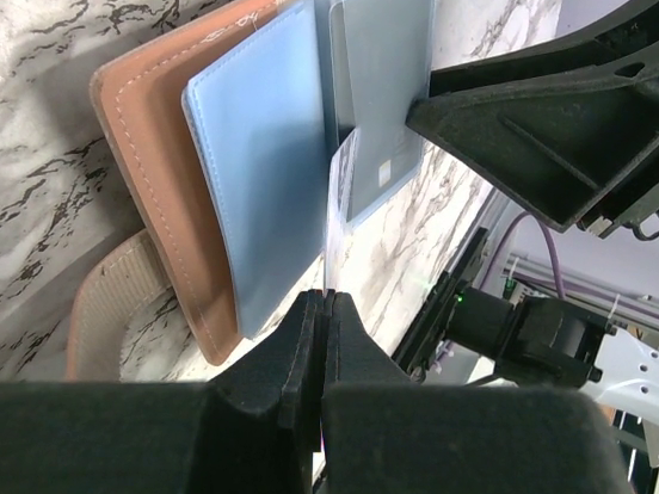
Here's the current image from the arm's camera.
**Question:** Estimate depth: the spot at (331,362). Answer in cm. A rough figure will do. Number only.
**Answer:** 9

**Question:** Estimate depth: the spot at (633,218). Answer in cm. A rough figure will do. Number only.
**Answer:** 18

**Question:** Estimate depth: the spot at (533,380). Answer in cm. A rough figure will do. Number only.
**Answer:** 42

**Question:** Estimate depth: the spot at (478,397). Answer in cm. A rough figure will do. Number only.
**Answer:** 3

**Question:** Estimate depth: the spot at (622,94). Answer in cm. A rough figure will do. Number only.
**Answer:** 16

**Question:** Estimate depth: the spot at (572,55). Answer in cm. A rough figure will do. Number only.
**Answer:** 19

